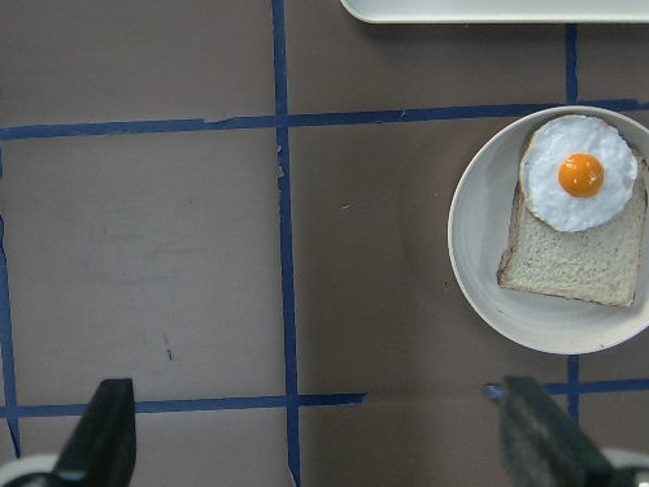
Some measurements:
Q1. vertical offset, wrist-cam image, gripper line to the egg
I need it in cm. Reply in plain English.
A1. You need 3.2 cm up.

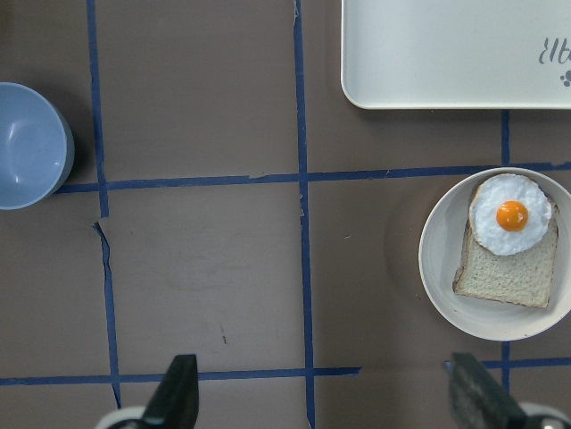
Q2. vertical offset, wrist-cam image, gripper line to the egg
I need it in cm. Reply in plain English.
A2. You need 3.3 cm up.

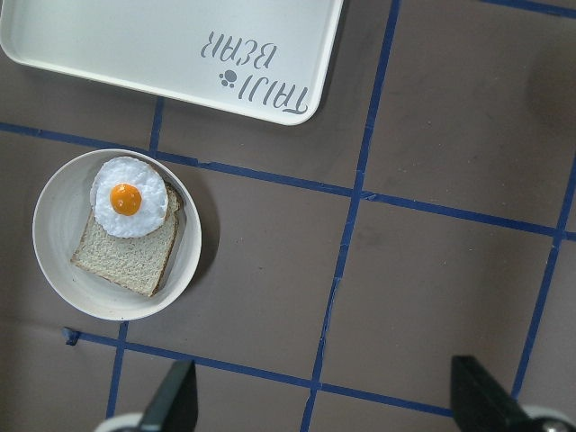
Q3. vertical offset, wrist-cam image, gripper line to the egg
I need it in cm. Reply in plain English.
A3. You need 5.2 cm up.

